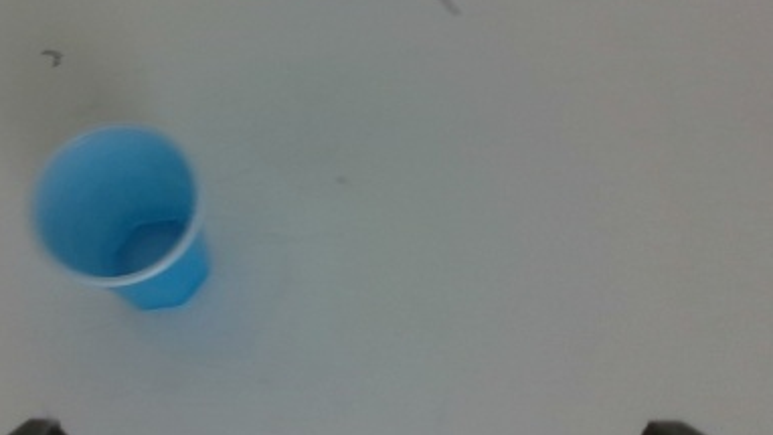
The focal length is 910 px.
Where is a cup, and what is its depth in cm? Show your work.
Position in the image: (116, 193)
Edge pixels: (107, 128), (127, 299)
Size in pixels = √((127 − 107)² + (299 − 128)²) = 172 px
Actual size ≈ 7.4 cm
Depth = focal length × actual size / size in pixels = 910 × 7.4 / 172 = 39.2 cm
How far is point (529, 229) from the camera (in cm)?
42.8
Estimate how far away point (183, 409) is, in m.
0.412
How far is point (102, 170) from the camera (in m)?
0.389
